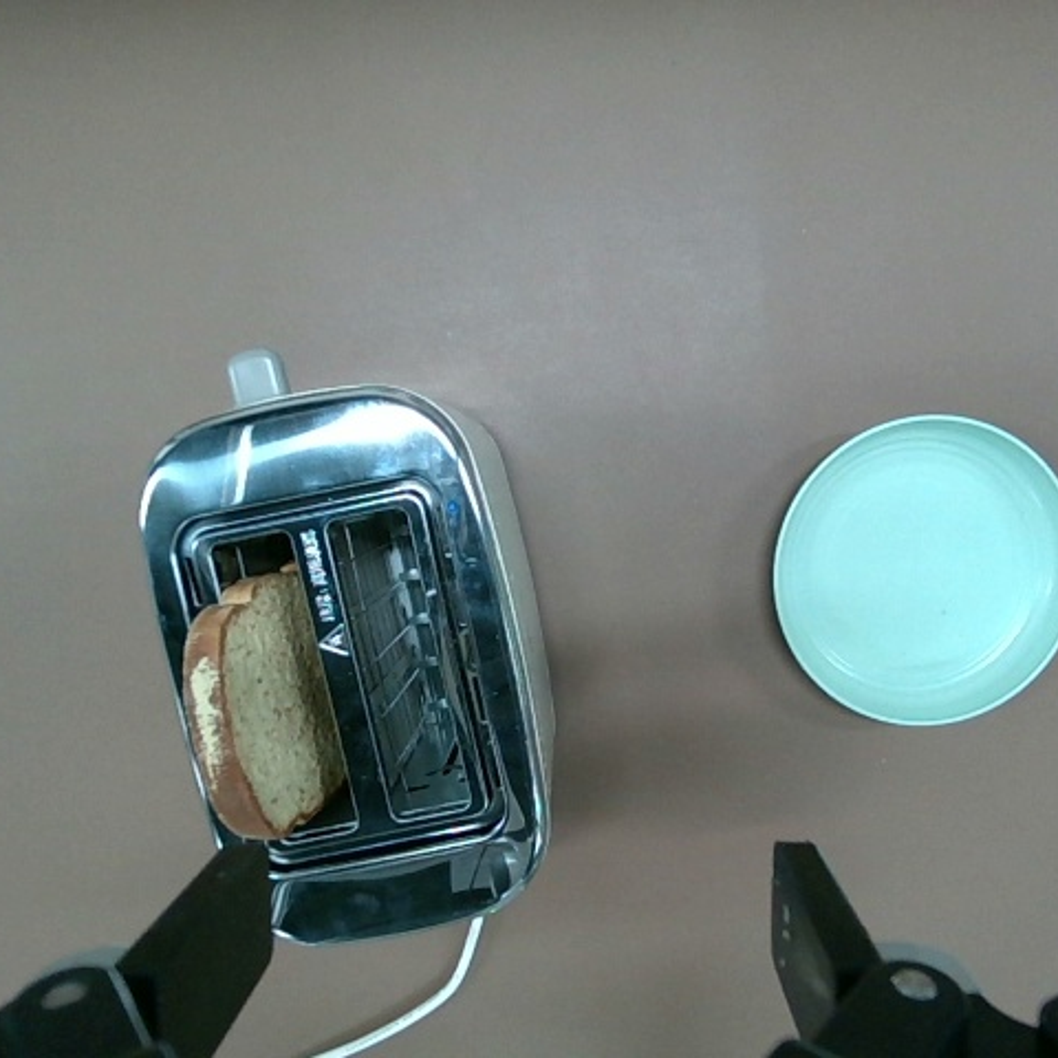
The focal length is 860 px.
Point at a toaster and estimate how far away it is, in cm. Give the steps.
Position in the image: (362, 486)
Edge pixels: (306, 393), (406, 931)
Apparent size = sqrt((406 - 306)^2 + (931 - 393)^2) = 547 px
Actual size: about 24.5 cm
Depth = focal length * actual size / apparent size = 860 * 24.5 / 547 = 38.5 cm
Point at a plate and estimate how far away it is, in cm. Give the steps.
Position in the image: (926, 571)
Edge pixels: (927, 415), (927, 724)
Apparent size = 724 - 415 = 309 px
Actual size: about 19.9 cm
Depth = focal length * actual size / apparent size = 860 * 19.9 / 309 = 55.4 cm
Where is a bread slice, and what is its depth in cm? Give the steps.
Position in the image: (258, 715)
Edge pixels: (229, 587), (287, 834)
Apparent size = sqrt((287 - 229)^2 + (834 - 587)^2) = 254 px
Actual size: about 10.7 cm
Depth = focal length * actual size / apparent size = 860 * 10.7 / 254 = 36.2 cm
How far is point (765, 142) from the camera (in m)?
0.530
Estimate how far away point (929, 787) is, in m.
0.576
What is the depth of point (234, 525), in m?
0.368
